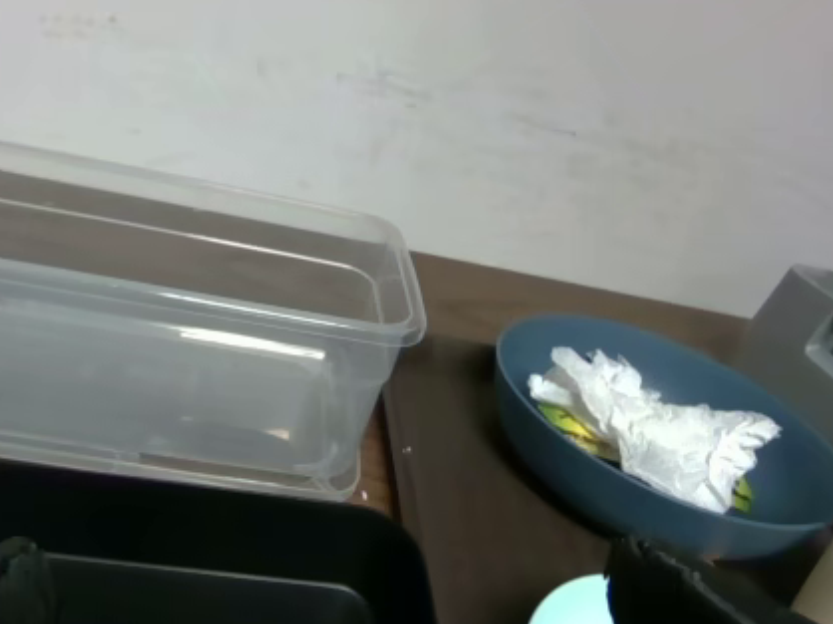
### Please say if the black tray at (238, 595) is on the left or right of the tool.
The answer is left.

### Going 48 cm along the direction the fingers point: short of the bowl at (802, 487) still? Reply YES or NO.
NO

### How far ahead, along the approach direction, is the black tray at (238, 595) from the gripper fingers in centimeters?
12.3 cm along the approach axis.

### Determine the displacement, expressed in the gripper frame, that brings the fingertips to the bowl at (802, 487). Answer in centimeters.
Move the gripper 27.4 cm right, 16.6 cm down and 22.4 cm forward.

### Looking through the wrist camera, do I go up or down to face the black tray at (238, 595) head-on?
Nudge it down.

